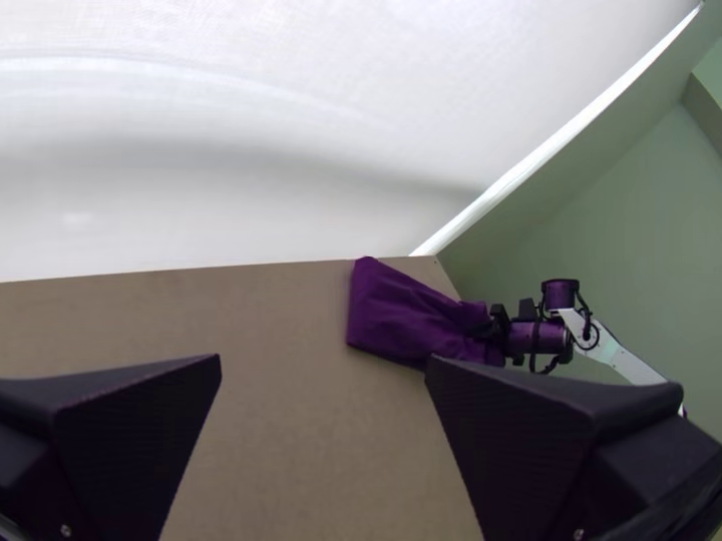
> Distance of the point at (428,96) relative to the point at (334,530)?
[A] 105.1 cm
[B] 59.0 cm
[B]
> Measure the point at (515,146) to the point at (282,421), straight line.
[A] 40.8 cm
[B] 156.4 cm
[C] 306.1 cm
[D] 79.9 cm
[D]
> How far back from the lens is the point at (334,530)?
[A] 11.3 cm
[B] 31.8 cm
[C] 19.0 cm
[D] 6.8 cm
[B]
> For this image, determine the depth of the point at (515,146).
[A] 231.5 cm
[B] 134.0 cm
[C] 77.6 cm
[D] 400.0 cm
[C]
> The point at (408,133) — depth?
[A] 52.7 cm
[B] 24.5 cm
[A]
